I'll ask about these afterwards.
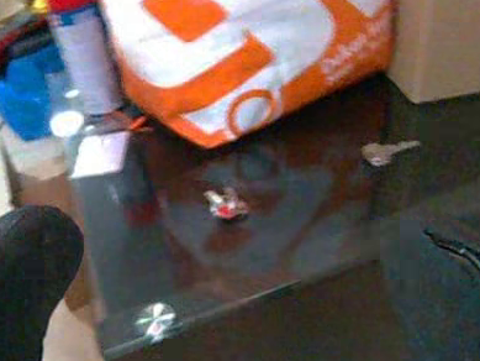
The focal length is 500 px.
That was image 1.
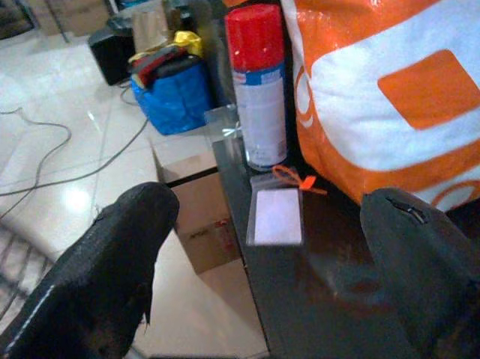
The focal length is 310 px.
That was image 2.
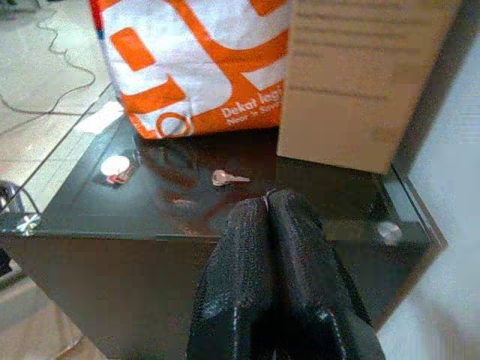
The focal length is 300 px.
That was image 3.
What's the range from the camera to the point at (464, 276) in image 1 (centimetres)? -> 7.8 cm
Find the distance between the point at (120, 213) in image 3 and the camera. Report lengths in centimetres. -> 41.1 cm
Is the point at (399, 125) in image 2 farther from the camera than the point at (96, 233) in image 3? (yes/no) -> no
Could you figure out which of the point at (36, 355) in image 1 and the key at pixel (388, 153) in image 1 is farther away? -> the key at pixel (388, 153) in image 1
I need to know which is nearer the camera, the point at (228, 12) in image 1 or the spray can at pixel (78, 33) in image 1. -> the point at (228, 12) in image 1
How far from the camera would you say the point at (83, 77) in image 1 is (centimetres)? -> 59.7 cm
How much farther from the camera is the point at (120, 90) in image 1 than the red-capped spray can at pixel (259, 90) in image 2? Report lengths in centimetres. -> 28.9 cm
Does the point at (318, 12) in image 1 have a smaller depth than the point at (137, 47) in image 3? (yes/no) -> no
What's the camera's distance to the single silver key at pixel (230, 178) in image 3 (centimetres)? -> 44.1 cm
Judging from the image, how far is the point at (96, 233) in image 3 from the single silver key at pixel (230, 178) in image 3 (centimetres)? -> 19.2 cm
